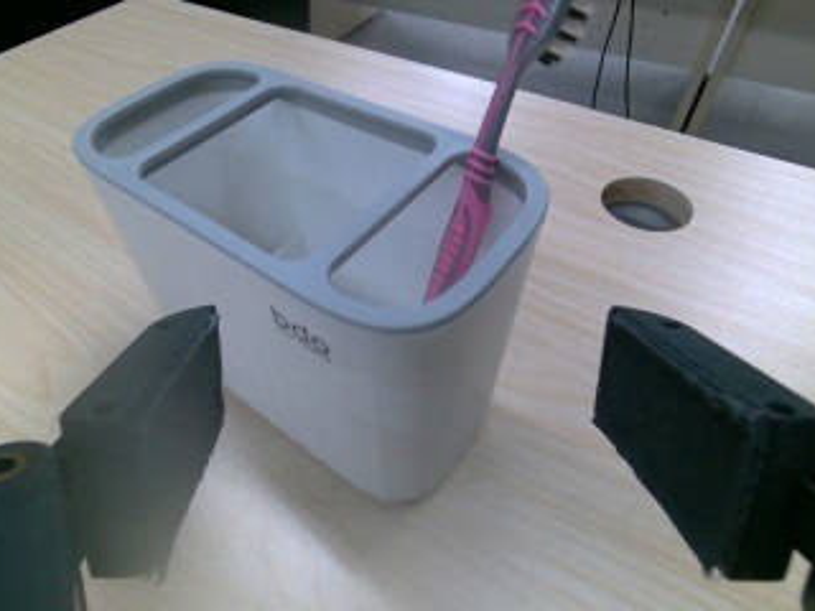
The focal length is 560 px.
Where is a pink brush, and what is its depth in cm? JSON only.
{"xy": [485, 166], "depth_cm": 16.1}
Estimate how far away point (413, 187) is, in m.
0.154
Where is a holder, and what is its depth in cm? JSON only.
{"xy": [306, 319], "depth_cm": 13.6}
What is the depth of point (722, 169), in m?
0.333
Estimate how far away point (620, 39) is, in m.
1.268
